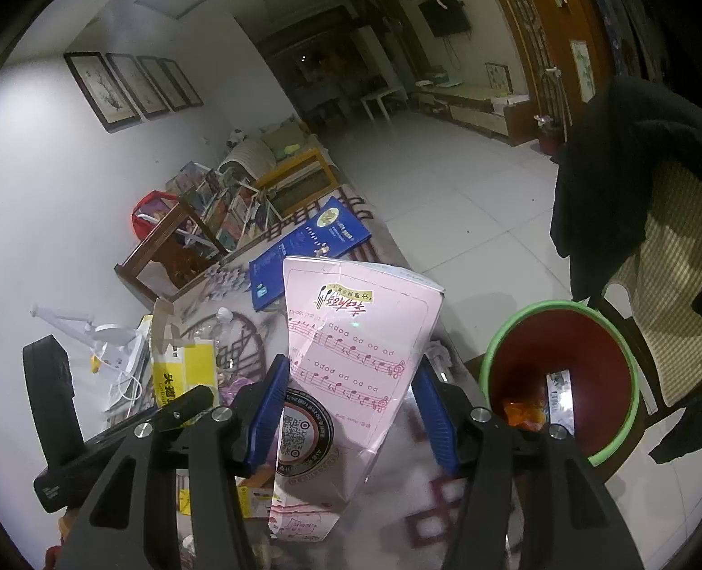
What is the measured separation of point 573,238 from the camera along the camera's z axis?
418 millimetres

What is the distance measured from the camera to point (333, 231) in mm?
545

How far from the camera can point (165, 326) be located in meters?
0.178

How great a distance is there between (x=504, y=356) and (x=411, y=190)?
185.1cm

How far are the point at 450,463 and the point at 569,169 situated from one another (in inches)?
21.55

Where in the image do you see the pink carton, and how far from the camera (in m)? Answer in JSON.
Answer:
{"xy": [350, 373], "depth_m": 0.104}

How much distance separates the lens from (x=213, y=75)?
2.338 metres

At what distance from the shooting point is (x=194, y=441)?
6.0cm

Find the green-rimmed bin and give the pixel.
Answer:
(620, 341)

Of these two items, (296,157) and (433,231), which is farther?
(296,157)

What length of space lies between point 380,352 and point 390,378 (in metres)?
0.011

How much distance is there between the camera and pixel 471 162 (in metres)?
1.922

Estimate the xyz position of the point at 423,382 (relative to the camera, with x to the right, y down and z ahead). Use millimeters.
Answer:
(28, 37, 99)

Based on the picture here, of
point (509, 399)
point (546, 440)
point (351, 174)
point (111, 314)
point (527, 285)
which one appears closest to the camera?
point (546, 440)

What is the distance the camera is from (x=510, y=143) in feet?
6.058

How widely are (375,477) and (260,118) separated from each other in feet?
12.397

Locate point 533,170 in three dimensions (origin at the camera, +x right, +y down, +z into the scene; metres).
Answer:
(1.298, -0.831, 1.548)

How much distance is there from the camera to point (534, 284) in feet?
3.472

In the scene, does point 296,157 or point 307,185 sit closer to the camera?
point 296,157
